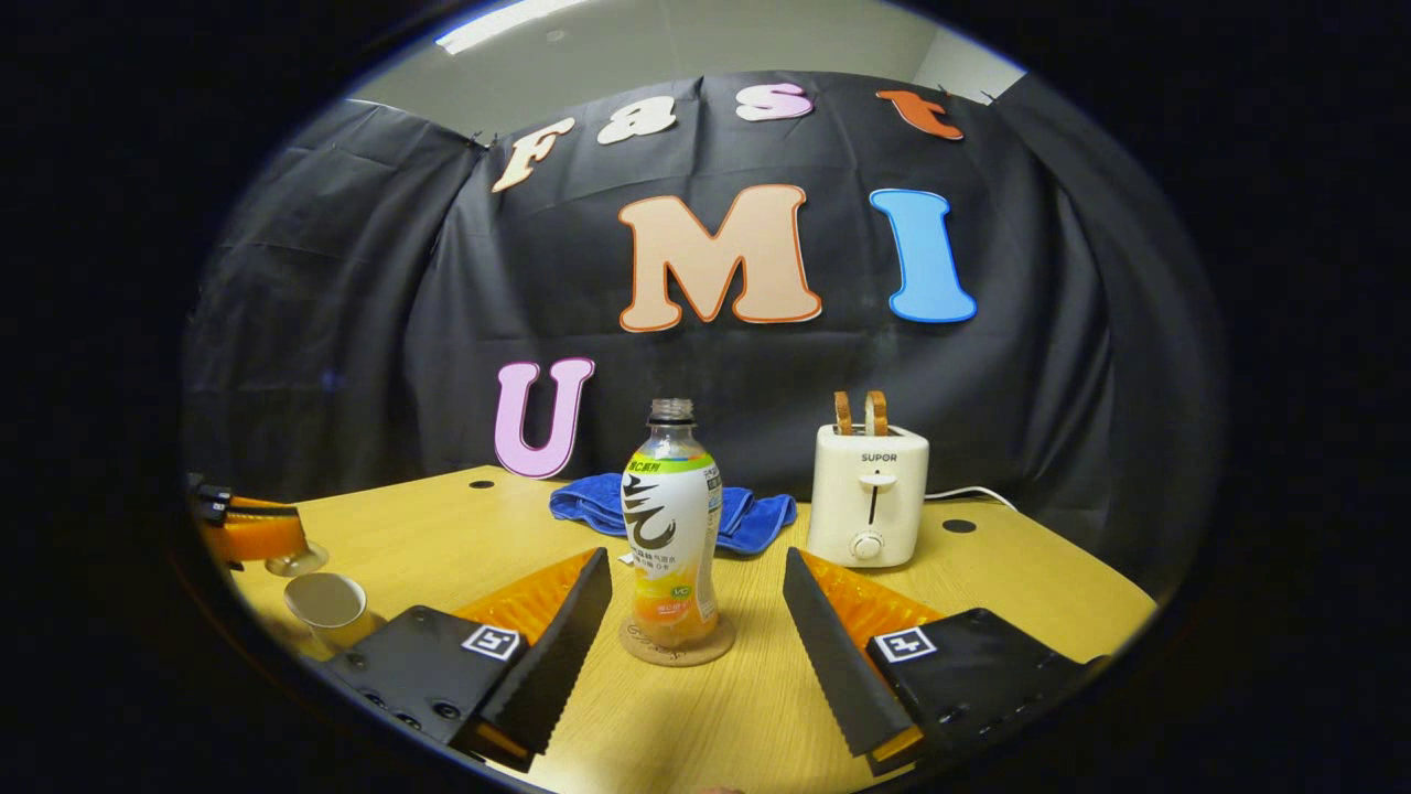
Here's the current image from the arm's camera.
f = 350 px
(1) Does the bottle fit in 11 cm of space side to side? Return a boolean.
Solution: True
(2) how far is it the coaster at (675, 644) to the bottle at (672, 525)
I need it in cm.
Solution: 12.4 cm.
